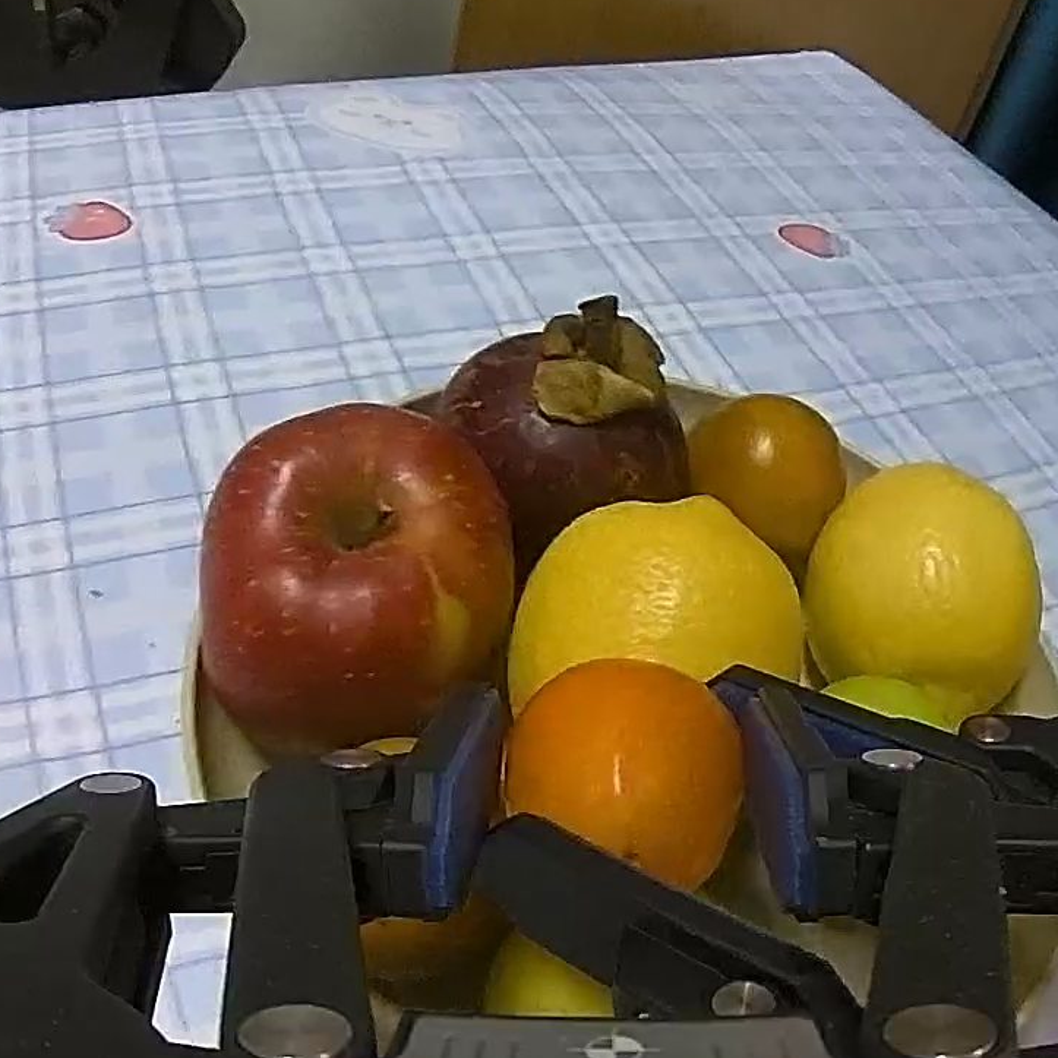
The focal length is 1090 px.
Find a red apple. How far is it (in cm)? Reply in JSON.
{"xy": [356, 569], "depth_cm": 17.6}
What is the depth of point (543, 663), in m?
0.185
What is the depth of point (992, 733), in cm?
15.6
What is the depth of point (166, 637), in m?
0.220
